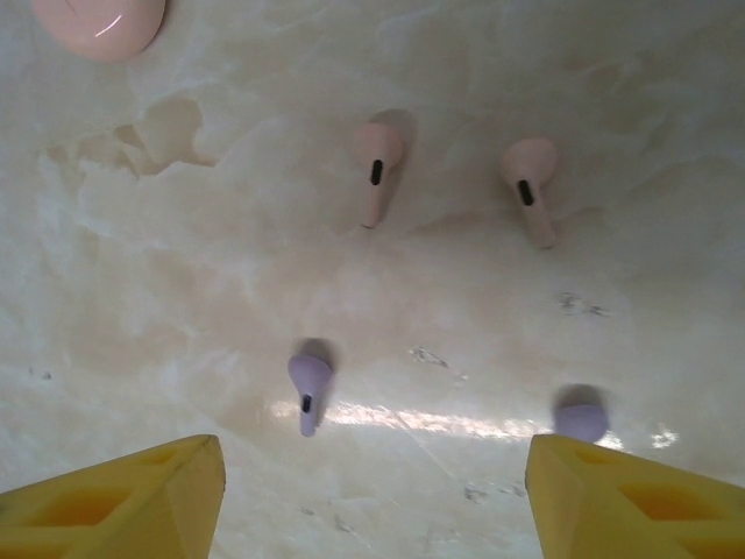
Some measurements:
<question>Would a small move of the gripper to the camera's right take it farther from the pale pink earbud at x=531, y=160?
[A] no
[B] yes</question>
<answer>A</answer>
<question>Suppose the lilac earbud at x=311, y=375 is dragged straight away from the pale pink earbud at x=531, y=160. Which way does it move in the camera's view, left or right?
[A] left
[B] right</question>
<answer>A</answer>
